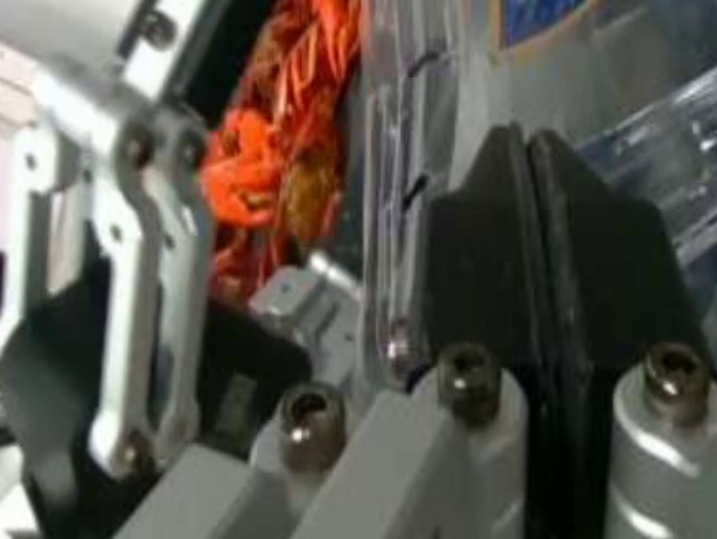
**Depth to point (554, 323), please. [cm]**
10 cm

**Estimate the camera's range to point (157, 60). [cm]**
16 cm

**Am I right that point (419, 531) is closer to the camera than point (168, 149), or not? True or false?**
true

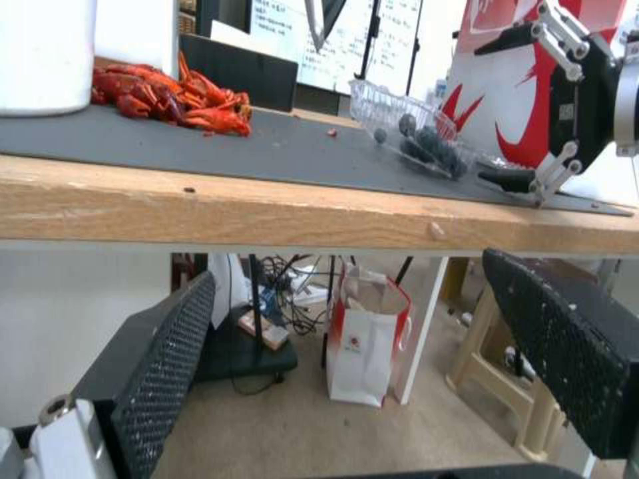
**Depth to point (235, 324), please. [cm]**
129 cm

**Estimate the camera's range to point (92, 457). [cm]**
6 cm

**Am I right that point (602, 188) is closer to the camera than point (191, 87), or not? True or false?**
false

